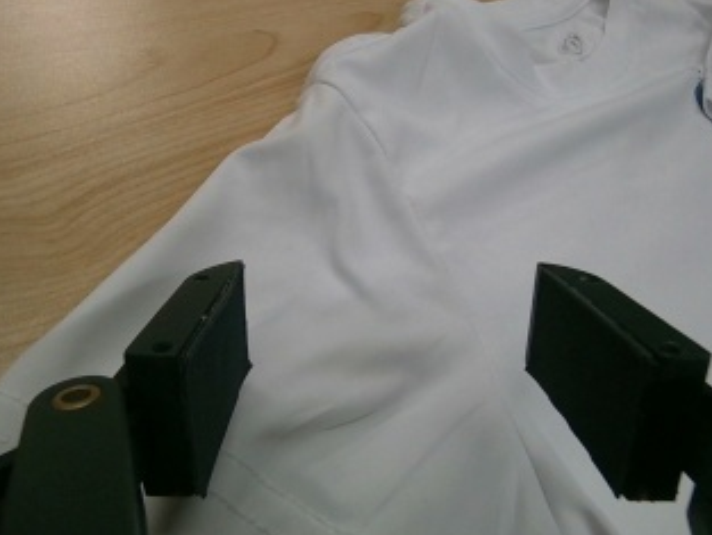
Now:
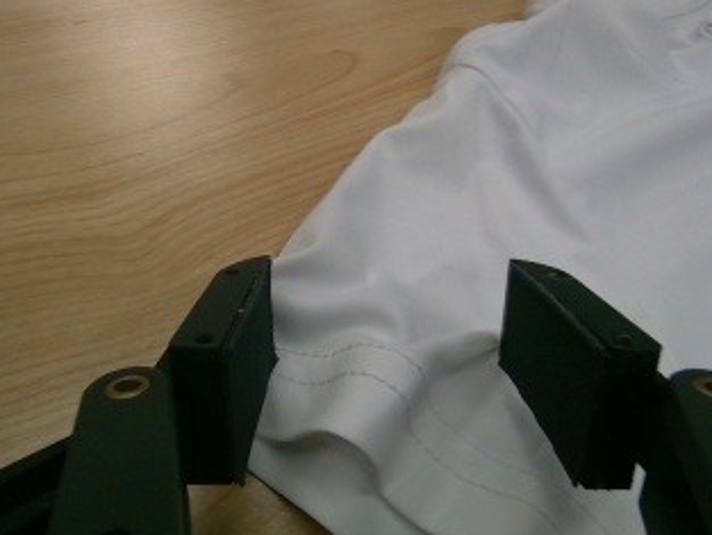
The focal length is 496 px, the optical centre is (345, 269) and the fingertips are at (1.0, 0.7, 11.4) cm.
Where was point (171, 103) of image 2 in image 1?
[87, 78]
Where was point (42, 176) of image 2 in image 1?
out of view
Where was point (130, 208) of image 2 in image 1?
[47, 188]
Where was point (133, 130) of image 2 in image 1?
[46, 106]
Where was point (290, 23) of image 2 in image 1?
out of view
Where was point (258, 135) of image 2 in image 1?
[178, 115]
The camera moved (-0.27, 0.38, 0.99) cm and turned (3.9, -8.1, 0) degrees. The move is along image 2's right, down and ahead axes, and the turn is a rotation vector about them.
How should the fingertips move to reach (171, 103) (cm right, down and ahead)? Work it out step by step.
Match in image 1: (87, 78)
Lens distortion: small
Without the rotation = (87, 78) rotated by (-3.9, 8.1, 0) degrees = (175, 126)
Shift in y = 126 − 103 = 23 px
Pixels from centre = 126 − 269 = -143 px
Depth = (focal length × move down − pixels from centre × move ahead) ÷ shift = (496 × 0.38 − (-143) × 0.99) ÷ 23 = (188.48 − (-141.57)) ÷ 23 = 330.05 ÷ 23 = 14.3 cm
Right of the camera = (x − centre x) × depth ÷ focal length = (171 − 345) × 14.3 ÷ 496 = -5.0 cm
Down from the camera = (y − centre y) × depth ÷ focal length = (103 − 269) × 14.3 ÷ 496 = -4.8 cm
From the fingertips = (right, down, depth) − fingertips = (-5.0, -4.8, 14.3) − (1.0, 0.7, 11.4) = (-6.0, -5.5, 2.9) cm
If I closed now, would that point be between the fingertips? no
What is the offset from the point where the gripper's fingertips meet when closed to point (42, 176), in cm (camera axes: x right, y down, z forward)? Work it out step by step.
Match in image 1: out of view, so can't triangulate
Depth ≈ 12.5 cm
Right of the camera = (x − centre x) × depth ÷ focal length = (42 − 345) × 12.5 ÷ 496 = -7.6 cm
Down from the camera = (y − centre y) × depth ÷ focal length = (176 − 269) × 12.5 ÷ 496 = -2.3 cm
From the fingertips = (right, down, depth) − fingertips = (-7.6, -2.3, 12.5) − (1.0, 0.7, 11.4) = (-8.6, -3.0, 1.1) cm
If I closed now, would that point be between the fingertips? no
